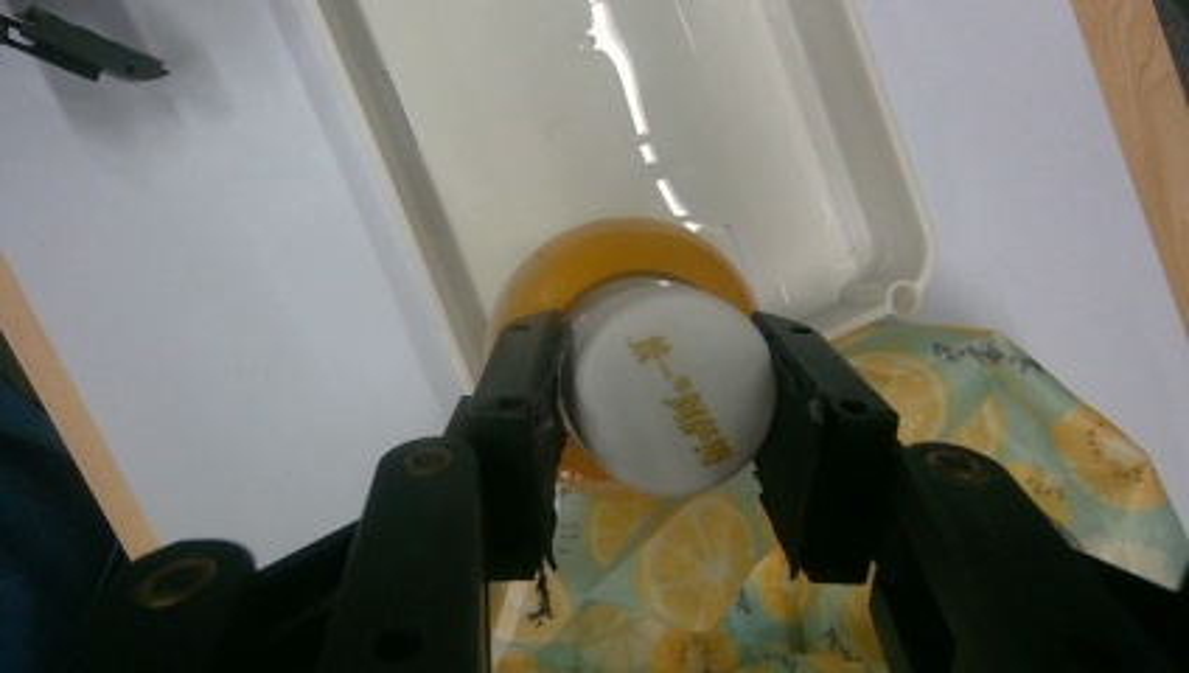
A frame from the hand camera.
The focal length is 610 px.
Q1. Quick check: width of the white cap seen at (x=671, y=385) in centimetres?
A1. about 3.1 cm

